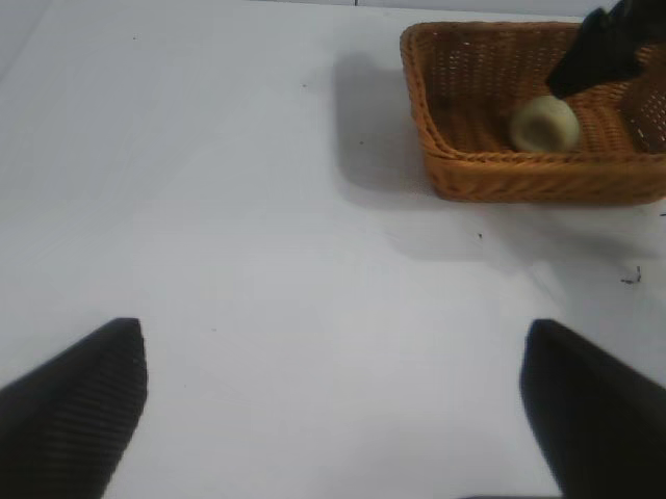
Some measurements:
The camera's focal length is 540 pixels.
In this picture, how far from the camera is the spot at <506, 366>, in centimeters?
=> Measured from the camera, the spot at <506, 366> is 35.9 centimeters away.
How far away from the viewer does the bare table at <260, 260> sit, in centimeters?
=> Measured from the camera, the bare table at <260, 260> is 40.0 centimeters away.
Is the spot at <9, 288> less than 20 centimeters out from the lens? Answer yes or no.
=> No.
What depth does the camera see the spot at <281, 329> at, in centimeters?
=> The z-distance from the camera to the spot at <281, 329> is 36.7 centimeters.
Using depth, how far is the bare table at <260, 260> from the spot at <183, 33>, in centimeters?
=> The actual distance between the bare table at <260, 260> and the spot at <183, 33> is close to 30.3 centimeters.
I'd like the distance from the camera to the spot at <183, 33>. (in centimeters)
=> The estimated depth of the spot at <183, 33> from the camera is 56.7 centimeters.
